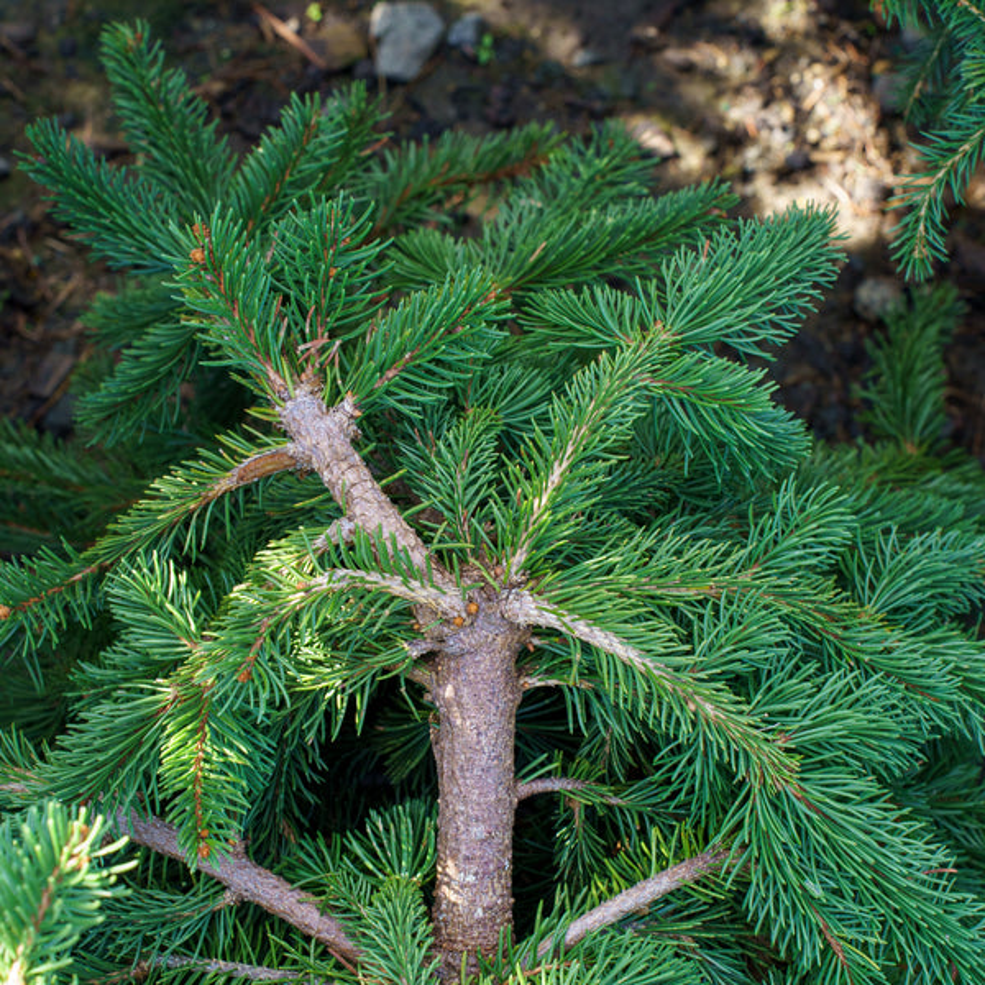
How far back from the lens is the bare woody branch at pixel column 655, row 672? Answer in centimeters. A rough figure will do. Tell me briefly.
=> 48cm, roughly.
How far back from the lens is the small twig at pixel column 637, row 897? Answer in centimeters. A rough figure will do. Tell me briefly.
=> 52cm, roughly.
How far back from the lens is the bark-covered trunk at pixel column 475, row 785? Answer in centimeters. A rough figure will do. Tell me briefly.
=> 52cm, roughly.
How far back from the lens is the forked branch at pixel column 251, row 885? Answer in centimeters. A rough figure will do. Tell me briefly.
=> 53cm, roughly.
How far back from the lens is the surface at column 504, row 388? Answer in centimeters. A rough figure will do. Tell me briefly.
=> 56cm, roughly.
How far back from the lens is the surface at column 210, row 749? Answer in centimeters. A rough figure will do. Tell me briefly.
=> 48cm, roughly.
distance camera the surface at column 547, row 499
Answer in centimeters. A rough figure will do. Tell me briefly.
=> Somewhere near 49cm.
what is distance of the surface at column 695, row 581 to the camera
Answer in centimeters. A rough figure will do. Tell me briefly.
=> About 50cm from the camera.
